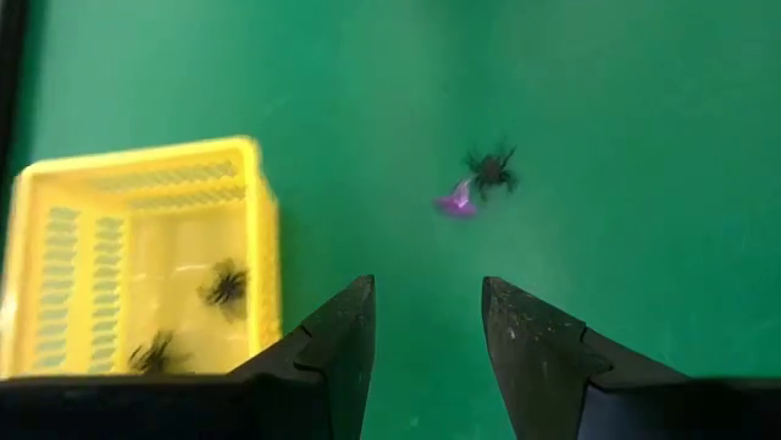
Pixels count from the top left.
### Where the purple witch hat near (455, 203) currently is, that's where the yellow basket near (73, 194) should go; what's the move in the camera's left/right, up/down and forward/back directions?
7.7 inches to the right; 0.1 inches down; 0.8 inches forward

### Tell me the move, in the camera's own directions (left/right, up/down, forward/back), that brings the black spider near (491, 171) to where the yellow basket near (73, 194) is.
8.5 inches to the left; 0.6 inches down; 0.9 inches back

